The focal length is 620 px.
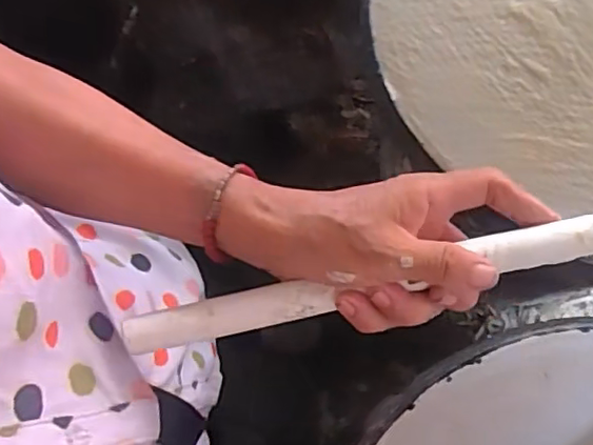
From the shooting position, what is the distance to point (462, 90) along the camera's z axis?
0.46m

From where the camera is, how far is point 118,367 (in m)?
0.34

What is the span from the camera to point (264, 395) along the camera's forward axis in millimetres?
1207

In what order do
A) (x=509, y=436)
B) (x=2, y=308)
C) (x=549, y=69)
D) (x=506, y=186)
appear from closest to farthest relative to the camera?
1. (x=2, y=308)
2. (x=506, y=186)
3. (x=509, y=436)
4. (x=549, y=69)

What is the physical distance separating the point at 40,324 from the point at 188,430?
7.07 inches

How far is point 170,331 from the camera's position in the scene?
1.067 feet

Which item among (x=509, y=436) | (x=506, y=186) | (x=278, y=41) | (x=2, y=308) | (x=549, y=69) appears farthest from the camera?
(x=278, y=41)

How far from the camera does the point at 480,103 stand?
44.9 centimetres

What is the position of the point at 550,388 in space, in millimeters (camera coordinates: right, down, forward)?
(173, 114, 404)

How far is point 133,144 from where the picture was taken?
13.15 inches

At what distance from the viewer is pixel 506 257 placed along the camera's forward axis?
1.012ft

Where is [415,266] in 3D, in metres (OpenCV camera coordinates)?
(0.057, 0.021, 0.290)

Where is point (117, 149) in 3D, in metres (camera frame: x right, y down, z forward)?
(-0.089, -0.037, 0.329)

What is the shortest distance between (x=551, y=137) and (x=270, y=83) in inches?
19.90

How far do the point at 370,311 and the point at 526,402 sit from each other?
0.17 meters

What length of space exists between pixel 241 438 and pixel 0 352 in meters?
1.00

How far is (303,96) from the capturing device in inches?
36.44

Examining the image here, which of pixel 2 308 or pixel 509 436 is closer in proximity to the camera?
pixel 2 308

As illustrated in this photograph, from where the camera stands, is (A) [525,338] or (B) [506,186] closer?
(B) [506,186]

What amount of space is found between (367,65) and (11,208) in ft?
2.43

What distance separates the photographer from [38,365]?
293mm

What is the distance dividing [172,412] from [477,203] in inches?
9.57

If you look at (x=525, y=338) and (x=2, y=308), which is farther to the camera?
(x=525, y=338)
